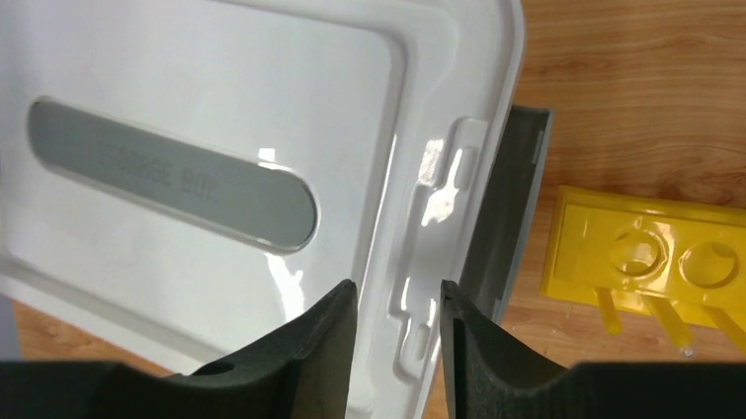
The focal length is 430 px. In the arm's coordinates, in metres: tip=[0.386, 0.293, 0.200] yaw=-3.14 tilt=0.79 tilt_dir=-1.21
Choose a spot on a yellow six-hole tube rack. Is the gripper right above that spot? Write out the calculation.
Yellow six-hole tube rack: at (719, 267)
Spot straight below the gripper: (420, 275)
Gap right in the image: about 0.122 m
Gap up in the image: about -0.001 m
Image right, in the arm's axes = (cos(yaw), sin(yaw)) = (cos(-3.14), sin(-3.14)) = (-1.000, -0.002)
Image up, in the arm's axes = (-sin(yaw), cos(yaw)) = (0.002, -1.000)
Move = gap right * image right + gap up * image up = 0.122 * (-1.000, -0.002) + (-0.001) * (0.002, -1.000) = (-0.122, 0.001) m
Goal = tip + move = (0.386, 0.293) + (-0.122, 0.001) = (0.264, 0.294) m
Distance to move = sqrt((-0.122)^2 + 0.001^2) = 0.122 m
Lined up (within 0.02 m)? 0.122 >= 0.02, so no
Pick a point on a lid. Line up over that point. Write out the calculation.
Lid: at (248, 142)
Spot straight below the gripper: (420, 275)
Gap right in the image: about -0.079 m
Gap up in the image: about 0.054 m
Image right, in the arm's axes = (cos(yaw), sin(yaw)) = (cos(-3.14), sin(-3.14)) = (-1.000, -0.002)
Image up, in the arm's axes = (-sin(yaw), cos(yaw)) = (0.002, -1.000)
Move = gap right * image right + gap up * image up = -0.079 * (-1.000, -0.002) + 0.054 * (0.002, -1.000) = (0.079, -0.054) m
Goal = tip + move = (0.386, 0.293) + (0.079, -0.054) = (0.465, 0.239) m
Distance to move = sqrt(0.079^2 + (-0.054)^2) = 0.096 m
Lined up before moving (within 0.02 m)? 0.096 >= 0.02, so no
